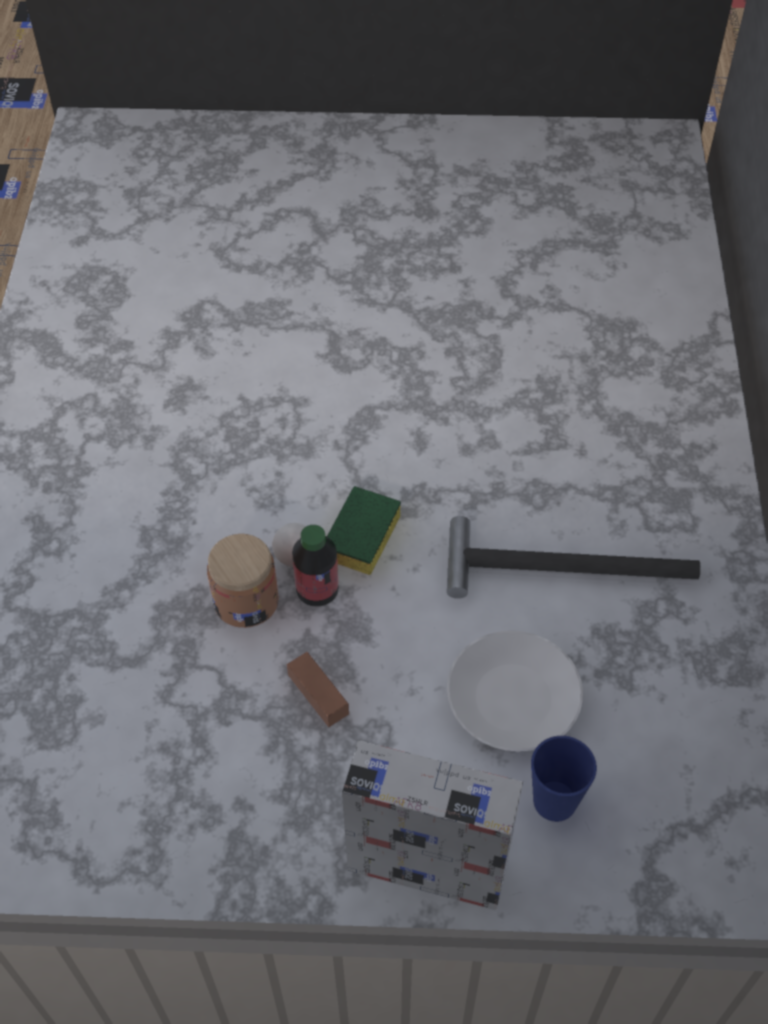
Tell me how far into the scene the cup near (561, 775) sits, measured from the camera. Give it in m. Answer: 1.51 m.
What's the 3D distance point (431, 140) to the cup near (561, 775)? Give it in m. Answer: 1.16 m.
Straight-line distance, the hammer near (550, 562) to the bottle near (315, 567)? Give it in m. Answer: 0.30 m.
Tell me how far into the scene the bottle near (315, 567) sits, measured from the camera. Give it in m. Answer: 1.59 m.
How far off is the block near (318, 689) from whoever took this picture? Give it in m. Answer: 1.56 m.
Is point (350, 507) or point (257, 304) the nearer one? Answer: Point (350, 507).
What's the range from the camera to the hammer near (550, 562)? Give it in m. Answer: 1.67 m.
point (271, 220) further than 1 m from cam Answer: Yes.
